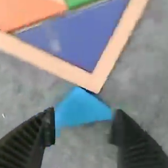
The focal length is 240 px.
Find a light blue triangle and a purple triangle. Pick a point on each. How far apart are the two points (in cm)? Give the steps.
Light blue triangle: at (82, 105), depth ≈ 14.7 cm
Purple triangle: at (74, 36), depth ≈ 13.6 cm
Difference in the image plane ≈ 4.1 cm
Depth difference = 14.7 - 13.6 = 1.1 cm
Total distance = √(difference in the image plane² + depth difference²) = √(4.1² + 1.1²) = 4.2 cm
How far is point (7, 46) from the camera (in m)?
0.13
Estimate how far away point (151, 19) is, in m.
0.15
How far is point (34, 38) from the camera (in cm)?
13.4
